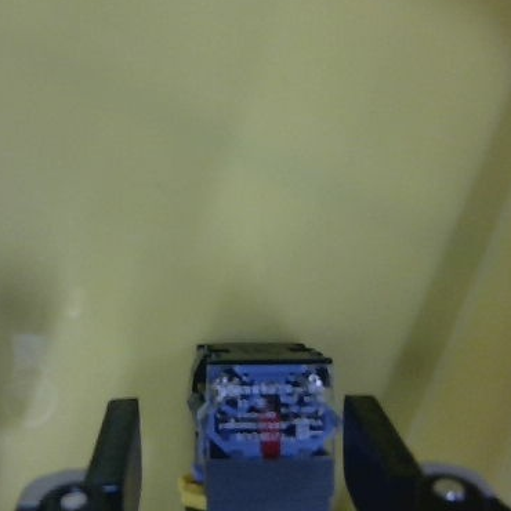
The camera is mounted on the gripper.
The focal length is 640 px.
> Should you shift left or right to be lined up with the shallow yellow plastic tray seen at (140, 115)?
left
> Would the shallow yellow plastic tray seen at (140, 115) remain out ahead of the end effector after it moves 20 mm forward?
Yes
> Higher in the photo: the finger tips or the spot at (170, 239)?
The spot at (170, 239)
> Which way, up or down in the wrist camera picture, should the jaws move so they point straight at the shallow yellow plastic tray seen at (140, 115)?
up
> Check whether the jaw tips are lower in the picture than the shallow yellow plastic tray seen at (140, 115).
Yes
